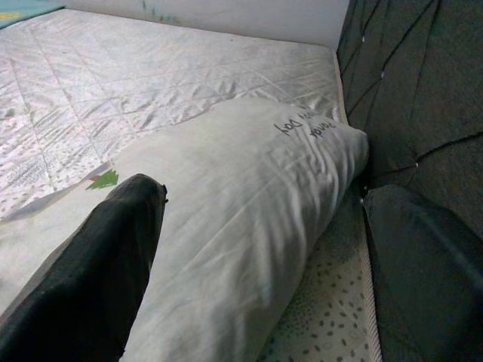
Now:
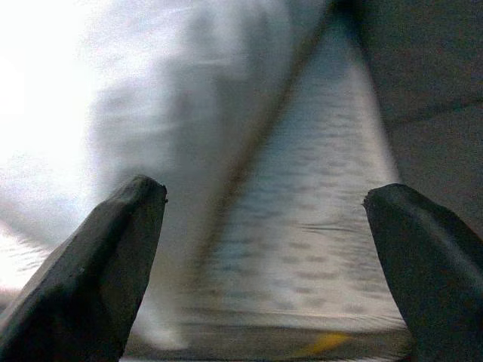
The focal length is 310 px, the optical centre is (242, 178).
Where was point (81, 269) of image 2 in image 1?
on the gripper
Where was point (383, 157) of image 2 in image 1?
out of view
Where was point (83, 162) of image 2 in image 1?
out of view
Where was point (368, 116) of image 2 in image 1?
[373, 336]
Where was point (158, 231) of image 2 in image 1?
on the gripper
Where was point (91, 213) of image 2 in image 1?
on the gripper
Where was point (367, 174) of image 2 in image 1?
out of view
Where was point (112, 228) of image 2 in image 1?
on the gripper
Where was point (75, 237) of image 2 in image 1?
on the gripper
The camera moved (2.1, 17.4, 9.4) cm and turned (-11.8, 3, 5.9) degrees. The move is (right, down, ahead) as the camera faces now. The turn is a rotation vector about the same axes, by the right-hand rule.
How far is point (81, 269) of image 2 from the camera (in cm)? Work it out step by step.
Same point in image 1: it moves with the camera, so can't triangulate
Depth by eye ~ 5.8 cm
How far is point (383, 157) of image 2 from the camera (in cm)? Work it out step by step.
Same point in image 1: out of view, so can't triangulate
Depth by eye ~ 32.0 cm
